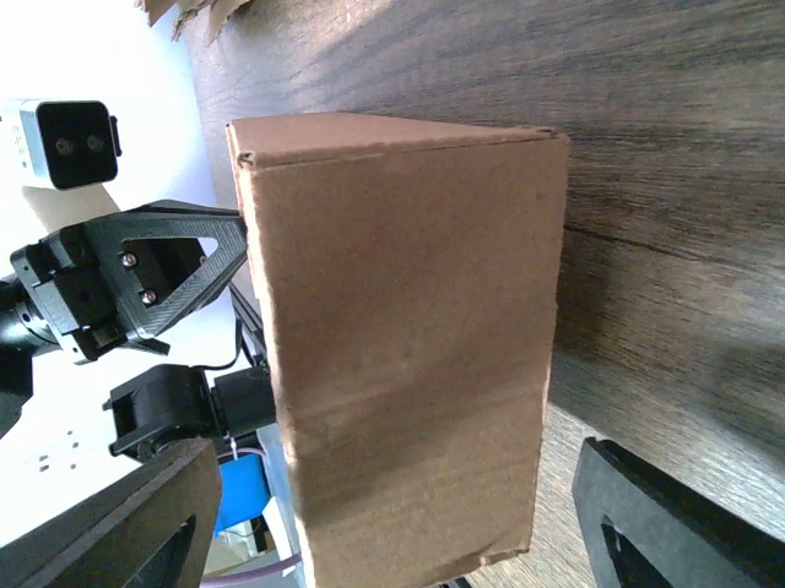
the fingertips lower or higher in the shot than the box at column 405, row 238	lower
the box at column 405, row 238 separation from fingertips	48 mm
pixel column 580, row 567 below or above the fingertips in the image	below
